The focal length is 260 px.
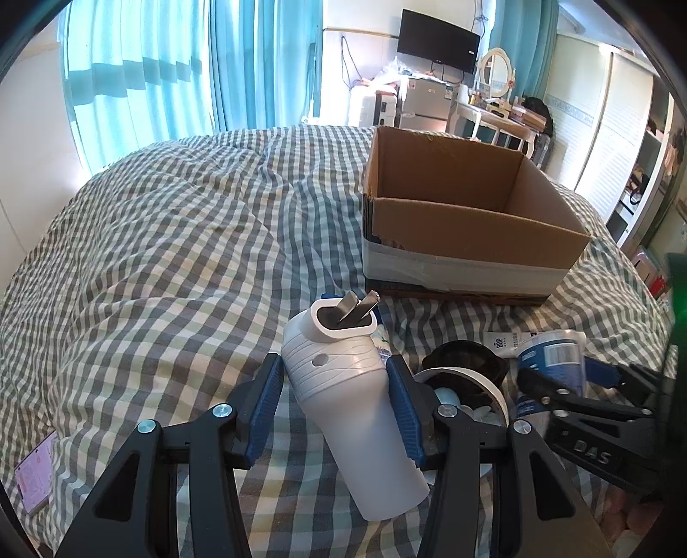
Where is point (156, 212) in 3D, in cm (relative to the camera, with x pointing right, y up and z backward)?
(-18.6, 8.6, -22.3)

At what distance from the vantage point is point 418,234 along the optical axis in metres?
0.19

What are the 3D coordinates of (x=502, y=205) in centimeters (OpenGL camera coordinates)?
(26.0, 13.7, -33.2)

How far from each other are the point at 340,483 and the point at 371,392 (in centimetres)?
6.2

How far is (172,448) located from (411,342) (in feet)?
0.70

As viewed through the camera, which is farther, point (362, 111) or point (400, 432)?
point (362, 111)

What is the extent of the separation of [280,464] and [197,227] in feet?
0.73

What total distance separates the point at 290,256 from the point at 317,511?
235 millimetres

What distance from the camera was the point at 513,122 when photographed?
1542 mm

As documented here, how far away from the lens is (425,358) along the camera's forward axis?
0.20 metres

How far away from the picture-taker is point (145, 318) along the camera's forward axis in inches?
5.50

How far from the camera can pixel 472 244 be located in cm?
18.7

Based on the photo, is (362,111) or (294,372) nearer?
(294,372)

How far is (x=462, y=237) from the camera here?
18.4 centimetres

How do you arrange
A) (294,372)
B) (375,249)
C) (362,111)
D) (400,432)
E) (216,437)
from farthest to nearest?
(362,111)
(375,249)
(294,372)
(400,432)
(216,437)

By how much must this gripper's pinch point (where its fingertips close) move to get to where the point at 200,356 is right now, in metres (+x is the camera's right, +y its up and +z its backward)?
(-0.075, -0.001, -0.003)

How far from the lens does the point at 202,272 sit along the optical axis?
0.668 ft

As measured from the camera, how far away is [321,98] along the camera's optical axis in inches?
68.90

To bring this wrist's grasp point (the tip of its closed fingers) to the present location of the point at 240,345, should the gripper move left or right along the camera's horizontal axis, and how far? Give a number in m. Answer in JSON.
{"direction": "left", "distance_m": 0.058}

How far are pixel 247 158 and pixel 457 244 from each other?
1.337 feet

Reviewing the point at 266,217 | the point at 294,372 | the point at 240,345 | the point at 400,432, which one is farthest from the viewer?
the point at 266,217

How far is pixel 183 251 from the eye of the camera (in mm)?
200

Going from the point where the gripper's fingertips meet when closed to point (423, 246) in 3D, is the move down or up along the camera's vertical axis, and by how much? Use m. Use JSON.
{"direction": "up", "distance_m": 0.073}

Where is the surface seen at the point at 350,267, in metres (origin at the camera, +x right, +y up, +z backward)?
(0.018, 0.029, -0.284)

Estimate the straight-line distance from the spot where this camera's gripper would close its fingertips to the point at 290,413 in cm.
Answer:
4.1

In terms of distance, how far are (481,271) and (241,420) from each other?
8.43 inches

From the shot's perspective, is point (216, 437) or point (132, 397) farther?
point (132, 397)
